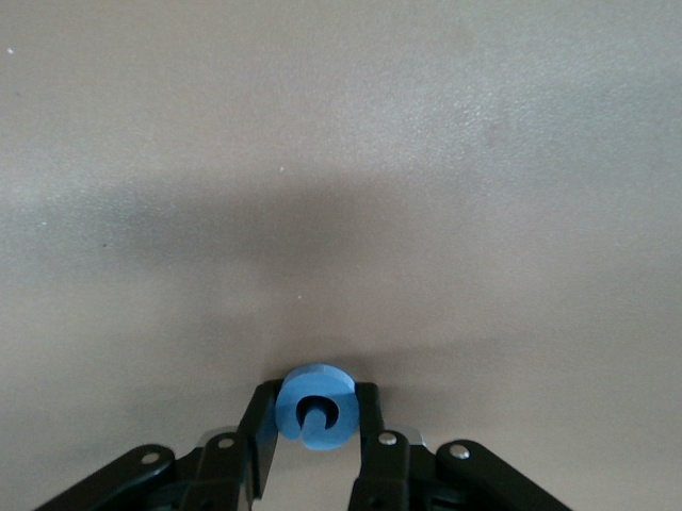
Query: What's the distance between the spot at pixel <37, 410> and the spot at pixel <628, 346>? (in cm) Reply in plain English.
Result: Best guess: 22.8 cm.
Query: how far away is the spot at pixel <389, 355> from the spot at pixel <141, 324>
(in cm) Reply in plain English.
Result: approx 9.4 cm
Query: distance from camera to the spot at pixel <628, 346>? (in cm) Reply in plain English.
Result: 15.1 cm.
